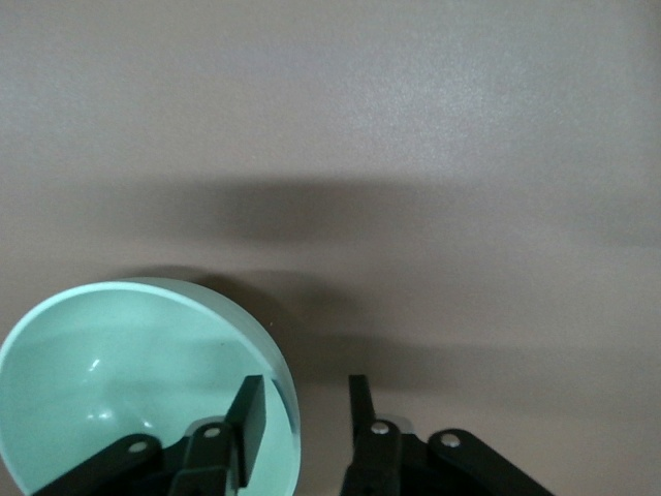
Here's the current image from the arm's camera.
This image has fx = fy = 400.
Along the viewing direction, how far away is the green bowl @ (124, 372), in cm? -> 21.3 cm or so.
Where along the depth axis is the point at (460, 198), counting from the camera, in cm? -> That's 18.4 cm.
